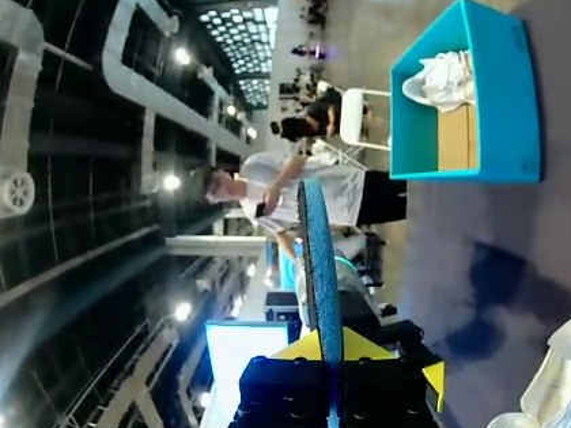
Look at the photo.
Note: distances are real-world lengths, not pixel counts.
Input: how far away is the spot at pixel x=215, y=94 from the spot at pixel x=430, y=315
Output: 7.78 metres
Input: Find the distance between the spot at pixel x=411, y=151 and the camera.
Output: 0.66 metres
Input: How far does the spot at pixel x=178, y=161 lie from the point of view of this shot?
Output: 6.58 metres
